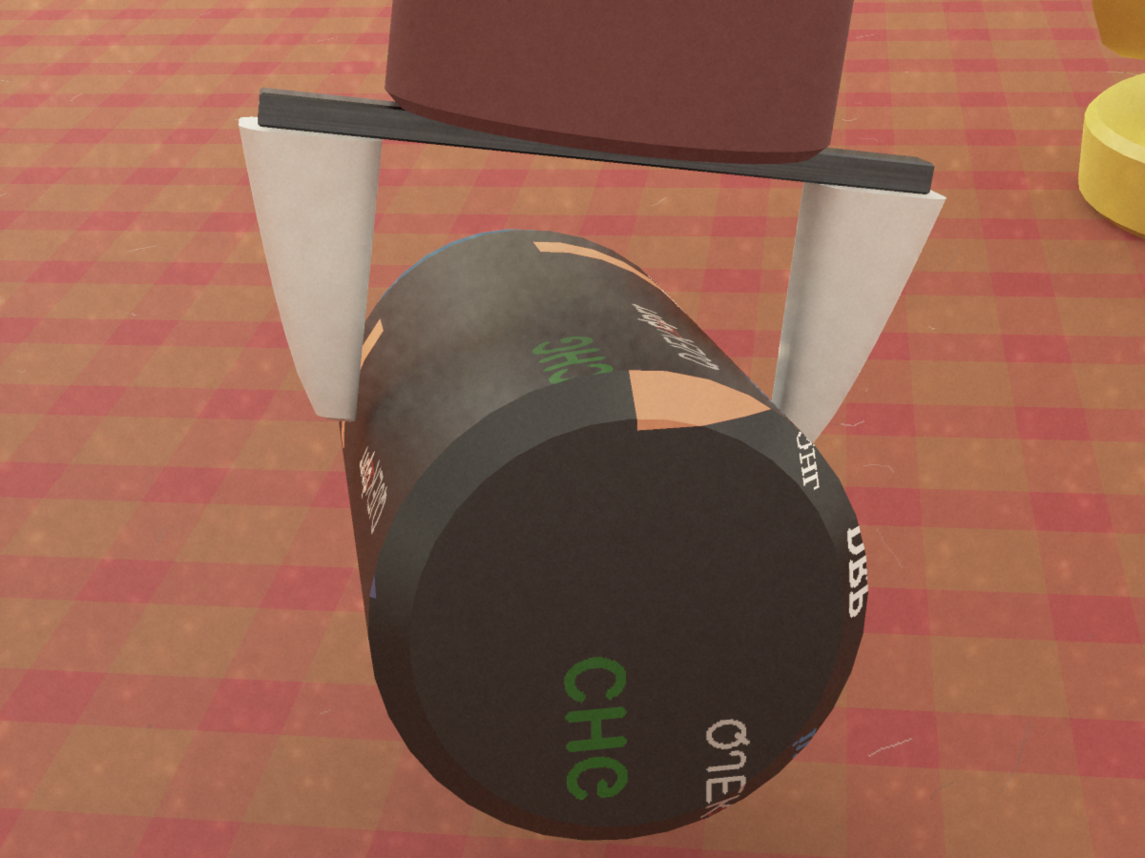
Q1. i need the depth for the jar at 589,544
Use millimeters.
A1. 268 mm.

Q2. Out of point 637,800 and point 330,475, which one is the farther away?
A2. Point 330,475.

Q3. Along the viewing direction, how far away is point 436,720 (millimeters)?
A3. 273 mm.

Q4. distance from camera to point 899,203 (millimeters)?
A4. 325 mm.

